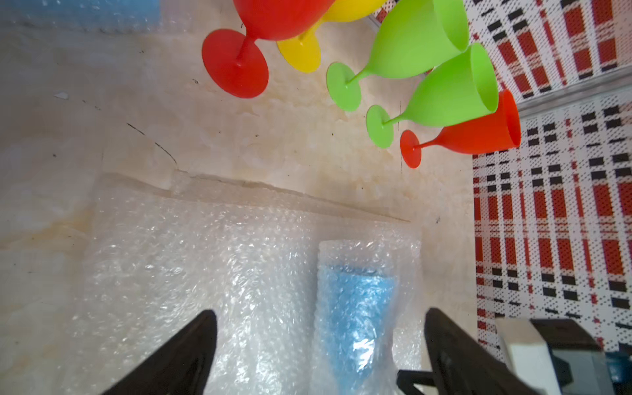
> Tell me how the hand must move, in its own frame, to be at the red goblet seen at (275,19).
left 1.3 inches, up 4.8 inches, forward 5.4 inches
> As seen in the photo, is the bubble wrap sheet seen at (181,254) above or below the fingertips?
above
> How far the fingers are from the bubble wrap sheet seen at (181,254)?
6.7 inches
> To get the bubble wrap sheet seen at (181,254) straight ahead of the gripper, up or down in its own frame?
down
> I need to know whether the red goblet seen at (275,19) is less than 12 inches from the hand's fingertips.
yes
